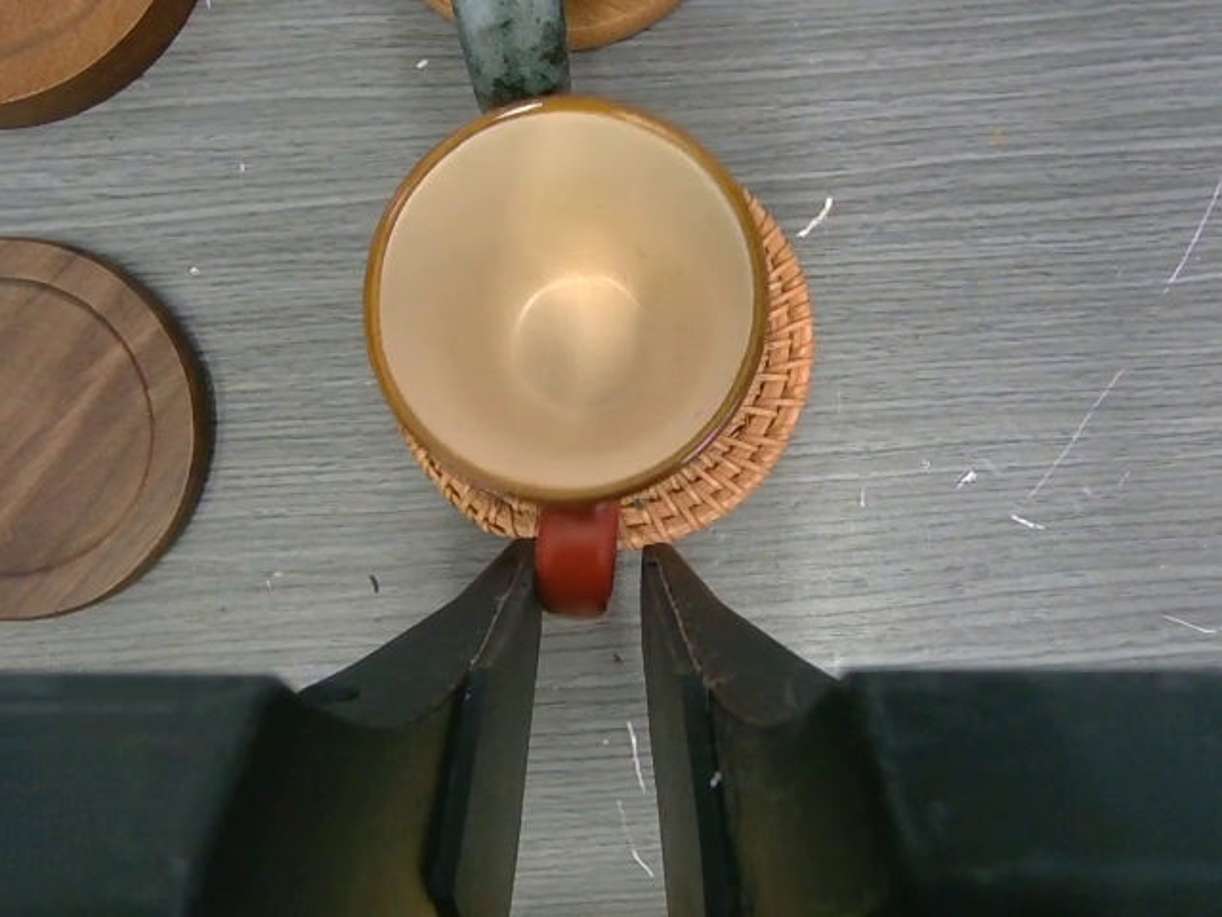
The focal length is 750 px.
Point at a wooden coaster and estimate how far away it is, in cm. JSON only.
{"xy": [104, 392], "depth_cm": 17.3}
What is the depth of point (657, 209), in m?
0.117
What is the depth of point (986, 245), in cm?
18.0
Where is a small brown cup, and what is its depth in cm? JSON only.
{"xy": [566, 285], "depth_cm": 12.4}
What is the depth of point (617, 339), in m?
0.125
